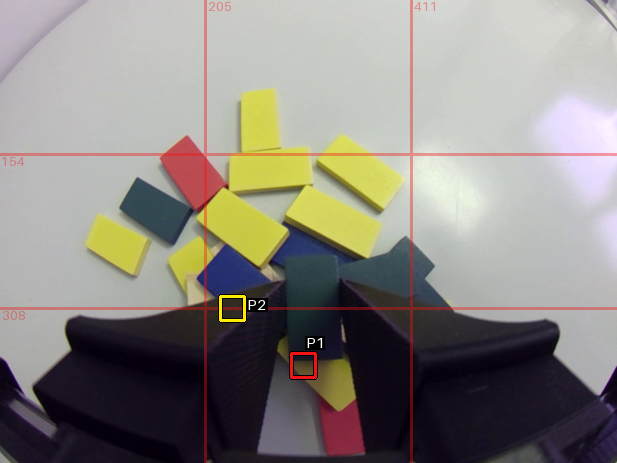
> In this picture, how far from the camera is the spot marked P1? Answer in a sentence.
Its depth is about 12.0 cm.
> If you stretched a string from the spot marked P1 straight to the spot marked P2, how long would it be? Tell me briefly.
About 5.5 cm, straight-line.
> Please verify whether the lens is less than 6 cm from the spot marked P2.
No
